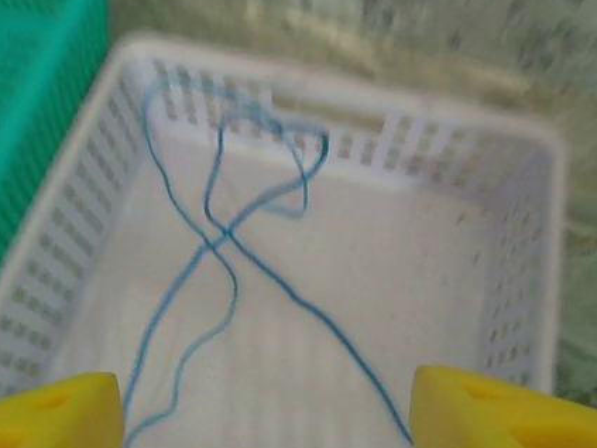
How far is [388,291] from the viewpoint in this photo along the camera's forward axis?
341 millimetres

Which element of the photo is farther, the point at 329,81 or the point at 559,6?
the point at 559,6

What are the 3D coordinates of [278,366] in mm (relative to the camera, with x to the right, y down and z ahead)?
(-12, 82, 323)

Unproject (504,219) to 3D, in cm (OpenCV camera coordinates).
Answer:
(12.3, -0.3, 33.8)

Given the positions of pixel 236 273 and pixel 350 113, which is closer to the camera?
pixel 350 113

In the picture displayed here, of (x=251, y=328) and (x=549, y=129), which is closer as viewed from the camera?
(x=549, y=129)

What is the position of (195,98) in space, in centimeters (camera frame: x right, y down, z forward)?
(-6.5, -7.9, 34.0)

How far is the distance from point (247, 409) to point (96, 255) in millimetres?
131

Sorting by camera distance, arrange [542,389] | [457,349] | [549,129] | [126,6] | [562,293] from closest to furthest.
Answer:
[542,389] → [549,129] → [457,349] → [562,293] → [126,6]

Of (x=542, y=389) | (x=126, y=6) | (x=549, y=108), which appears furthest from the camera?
(x=126, y=6)

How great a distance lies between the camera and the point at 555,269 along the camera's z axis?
26.8 cm

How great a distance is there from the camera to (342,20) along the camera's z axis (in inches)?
16.61

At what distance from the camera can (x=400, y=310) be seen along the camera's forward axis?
33.7 centimetres

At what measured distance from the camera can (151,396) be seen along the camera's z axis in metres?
0.314

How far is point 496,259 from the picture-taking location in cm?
33.9

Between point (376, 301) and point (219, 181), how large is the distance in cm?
12.7

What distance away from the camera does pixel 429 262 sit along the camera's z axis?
0.349 metres

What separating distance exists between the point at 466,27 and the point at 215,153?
0.653 ft

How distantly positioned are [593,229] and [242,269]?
22.7cm

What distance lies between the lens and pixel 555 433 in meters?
0.076

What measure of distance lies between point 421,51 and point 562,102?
0.352 ft

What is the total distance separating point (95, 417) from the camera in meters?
0.082

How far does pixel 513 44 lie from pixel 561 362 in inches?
8.44
